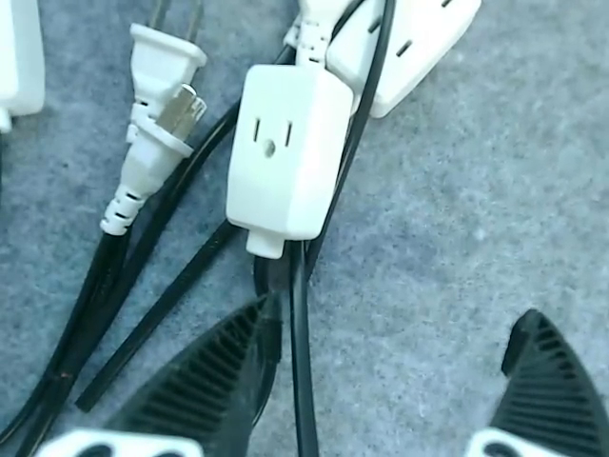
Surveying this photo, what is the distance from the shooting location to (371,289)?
14.7cm

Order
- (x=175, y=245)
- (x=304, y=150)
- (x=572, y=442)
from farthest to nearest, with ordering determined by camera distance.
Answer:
(x=175, y=245)
(x=304, y=150)
(x=572, y=442)

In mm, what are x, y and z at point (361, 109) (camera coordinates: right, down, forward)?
(15, -38, 138)

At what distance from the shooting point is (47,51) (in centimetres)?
15.1

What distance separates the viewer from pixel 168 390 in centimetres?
8.7

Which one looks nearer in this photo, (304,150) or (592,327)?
(304,150)

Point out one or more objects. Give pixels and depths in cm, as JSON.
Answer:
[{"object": "central socket", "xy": [286, 157], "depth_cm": 12.2}]

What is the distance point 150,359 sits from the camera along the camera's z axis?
0.142m

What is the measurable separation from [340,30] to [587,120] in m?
0.095

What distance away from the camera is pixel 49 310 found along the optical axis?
143 mm

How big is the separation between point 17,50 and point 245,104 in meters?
0.079

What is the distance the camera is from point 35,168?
14.7 centimetres

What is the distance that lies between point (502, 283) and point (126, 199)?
0.421ft

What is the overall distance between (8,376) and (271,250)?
0.321 ft

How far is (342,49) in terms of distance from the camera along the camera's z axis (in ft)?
0.458

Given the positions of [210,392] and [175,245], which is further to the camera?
[175,245]

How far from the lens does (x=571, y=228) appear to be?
15.2 cm

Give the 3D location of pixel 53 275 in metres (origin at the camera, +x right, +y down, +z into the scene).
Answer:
(-0.087, 0.016, 0.144)
